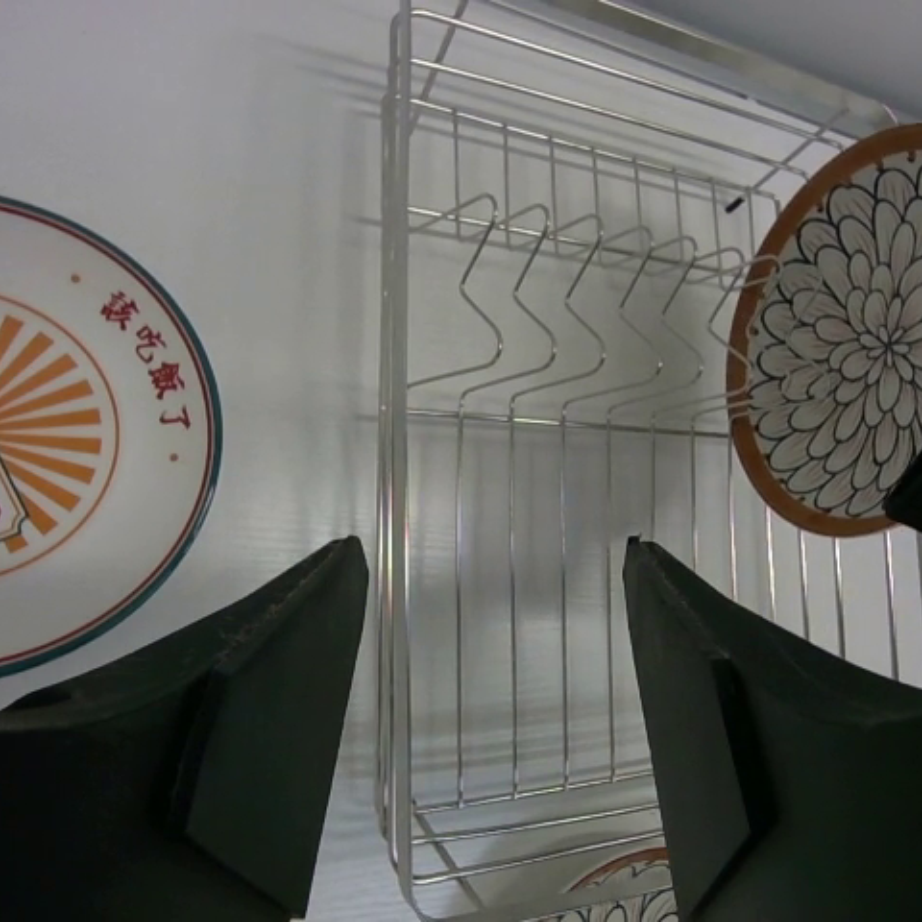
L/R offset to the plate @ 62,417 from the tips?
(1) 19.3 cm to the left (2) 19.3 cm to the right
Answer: (1) 19.3 cm to the left
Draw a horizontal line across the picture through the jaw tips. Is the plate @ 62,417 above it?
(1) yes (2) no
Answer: (1) yes
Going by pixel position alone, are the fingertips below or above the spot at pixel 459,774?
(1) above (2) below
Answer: (1) above
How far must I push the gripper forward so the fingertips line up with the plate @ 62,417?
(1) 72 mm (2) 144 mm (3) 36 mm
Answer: (2) 144 mm
